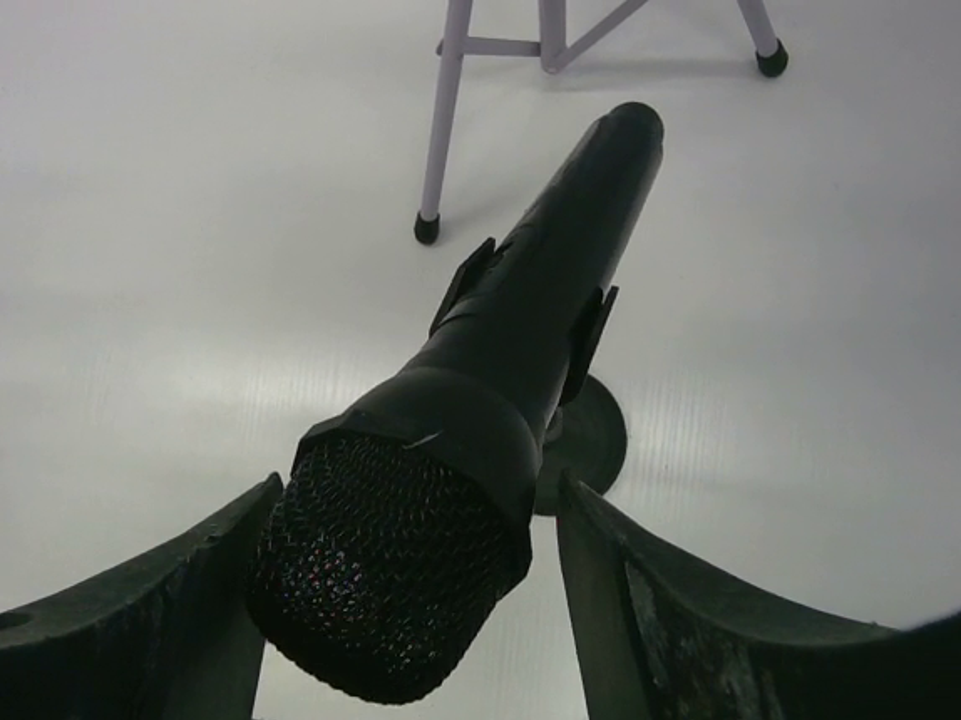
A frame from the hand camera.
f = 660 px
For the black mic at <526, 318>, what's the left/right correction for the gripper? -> 2.5 centimeters to the right
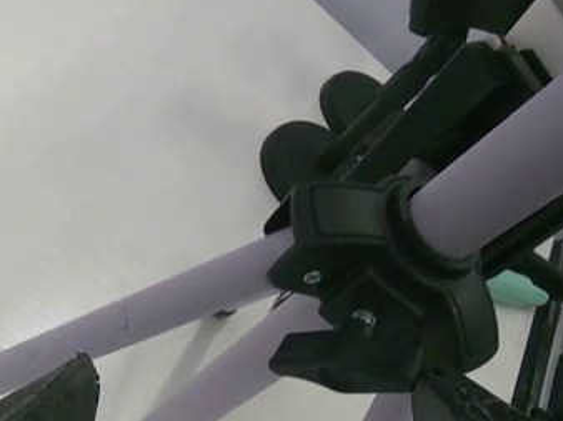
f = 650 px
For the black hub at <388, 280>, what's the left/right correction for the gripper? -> 3.0 centimeters to the right
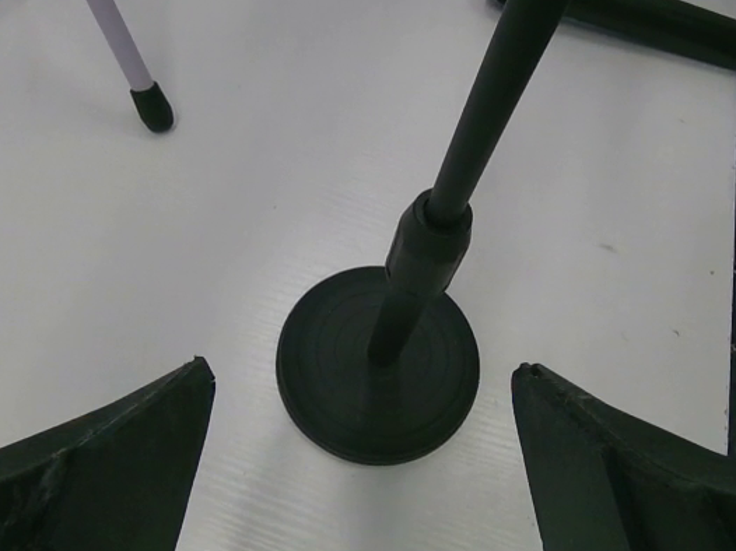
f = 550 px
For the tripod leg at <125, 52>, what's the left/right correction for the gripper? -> 14.2 centimeters to the left
